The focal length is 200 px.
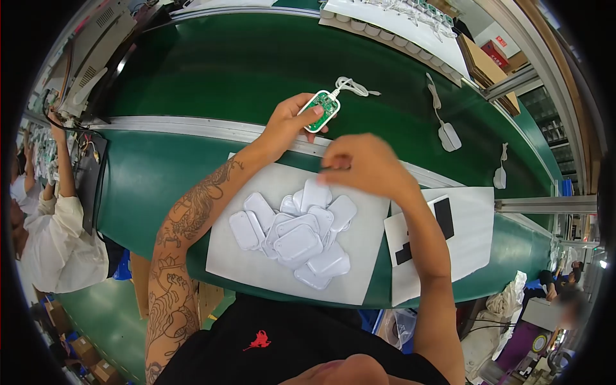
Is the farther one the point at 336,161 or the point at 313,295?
the point at 313,295

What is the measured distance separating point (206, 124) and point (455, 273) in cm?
72.0

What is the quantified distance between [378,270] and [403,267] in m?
0.069

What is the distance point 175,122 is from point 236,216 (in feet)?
0.904

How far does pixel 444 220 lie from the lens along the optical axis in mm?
402

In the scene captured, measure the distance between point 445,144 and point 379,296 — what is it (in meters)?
0.414

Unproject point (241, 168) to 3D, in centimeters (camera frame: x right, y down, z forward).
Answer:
(-11.3, -5.4, 30.0)

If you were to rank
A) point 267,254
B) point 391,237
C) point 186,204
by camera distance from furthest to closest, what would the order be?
point 391,237
point 267,254
point 186,204

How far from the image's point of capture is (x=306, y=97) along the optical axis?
0.305m

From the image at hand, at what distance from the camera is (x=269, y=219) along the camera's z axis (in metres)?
0.343

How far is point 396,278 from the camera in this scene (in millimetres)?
391

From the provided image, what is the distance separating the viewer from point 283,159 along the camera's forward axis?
380 millimetres

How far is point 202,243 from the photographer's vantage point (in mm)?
344

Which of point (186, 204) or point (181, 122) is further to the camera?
point (181, 122)

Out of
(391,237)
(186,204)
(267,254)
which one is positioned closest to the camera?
(186,204)

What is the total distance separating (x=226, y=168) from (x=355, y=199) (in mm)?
240

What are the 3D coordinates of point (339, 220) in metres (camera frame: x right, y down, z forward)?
(0.052, 0.035, 0.367)

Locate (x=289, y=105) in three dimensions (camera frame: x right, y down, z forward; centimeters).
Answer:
(-3.6, -15.8, 29.5)

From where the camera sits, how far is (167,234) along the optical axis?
26.7 cm

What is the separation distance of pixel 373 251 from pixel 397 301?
151mm

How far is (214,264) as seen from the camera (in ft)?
1.143

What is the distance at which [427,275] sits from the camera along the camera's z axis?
319 mm

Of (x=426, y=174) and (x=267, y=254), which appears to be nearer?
(x=267, y=254)
